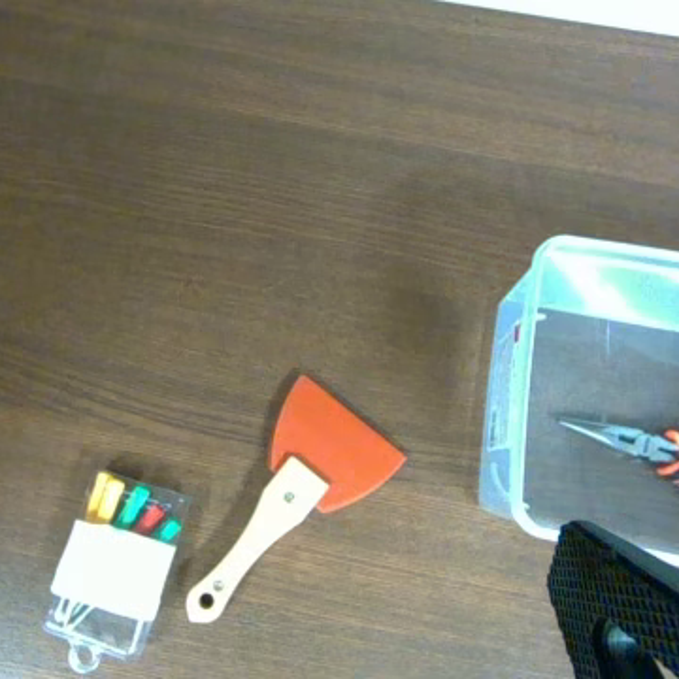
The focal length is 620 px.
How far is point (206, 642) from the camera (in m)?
0.42
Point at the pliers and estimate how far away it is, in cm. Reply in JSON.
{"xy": [668, 449], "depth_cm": 44.1}
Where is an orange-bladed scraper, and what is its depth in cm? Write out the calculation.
Pixel: (332, 461)
Endpoints: (188, 619), (354, 416)
Apparent size = √((354 − 188)² + (619 − 416)²) = 262 px
Real size ≈ 18.0 cm
Depth = focal length × real size ÷ apparent size = 620 × 18.0 ÷ 262 = 42.6 cm
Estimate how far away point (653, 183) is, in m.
0.50
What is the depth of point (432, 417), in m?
0.46
